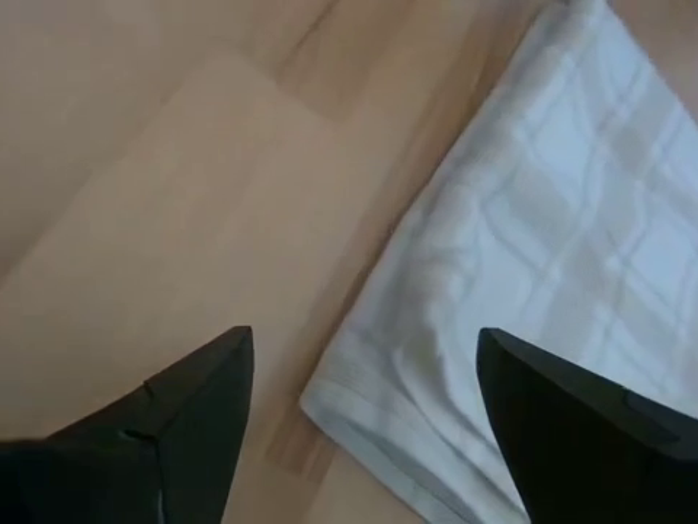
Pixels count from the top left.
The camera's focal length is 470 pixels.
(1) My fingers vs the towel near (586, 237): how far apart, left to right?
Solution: Right: 9.6 centimeters
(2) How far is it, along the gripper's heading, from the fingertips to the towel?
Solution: ~8.9 centimeters
